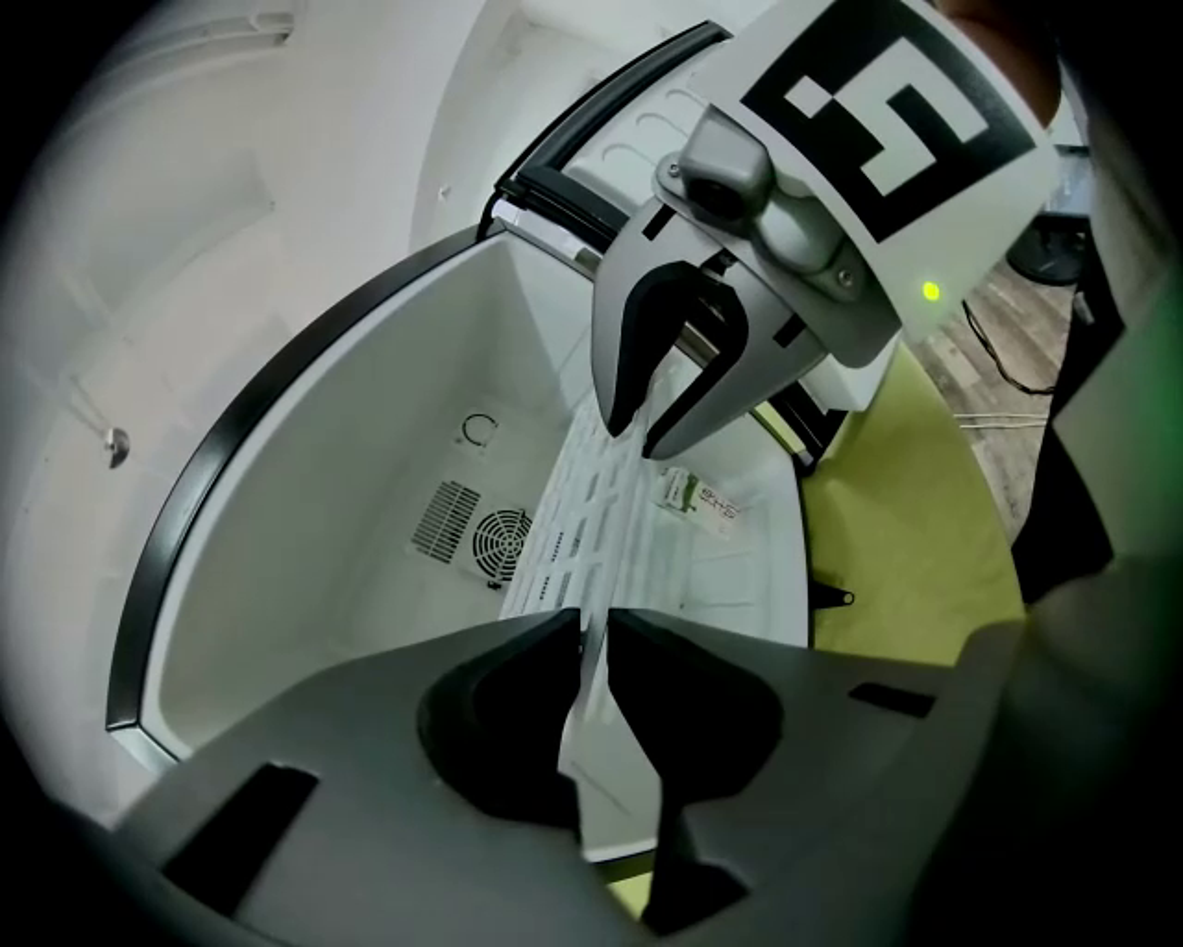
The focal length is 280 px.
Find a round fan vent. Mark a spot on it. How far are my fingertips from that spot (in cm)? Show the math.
Where the fingertips would meet: pixel (612, 601), depth ≈ 11.0 cm
Round fan vent: pixel (500, 537), depth ≈ 30.4 cm
Ahead = object depth − fingertip depth = 30.4 − 11.0 = 19.4 cm
Right of the fingertips ≈ -11.5 cm
Down from the fingertips ≈ 2.0 cm
Distance = √(ahead² + right² + down²) = √(19.4² + (-11.5)² + 2.0²) = 22.6 cm
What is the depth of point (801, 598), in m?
0.23
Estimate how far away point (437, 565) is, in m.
0.26
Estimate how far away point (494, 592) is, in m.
0.28
